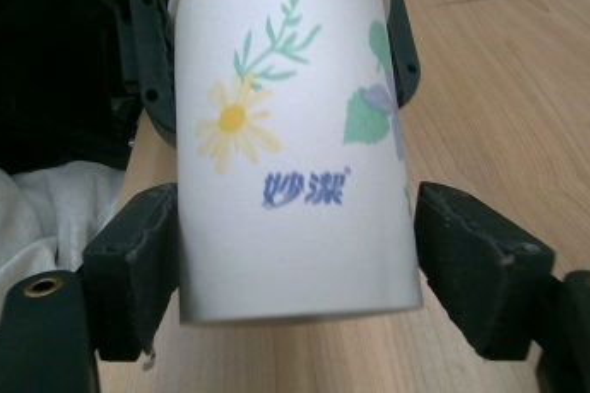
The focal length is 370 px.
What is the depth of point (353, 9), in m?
0.08
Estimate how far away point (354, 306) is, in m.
0.07
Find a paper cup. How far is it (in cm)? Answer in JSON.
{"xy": [296, 234], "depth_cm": 6.8}
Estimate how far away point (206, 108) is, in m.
0.08
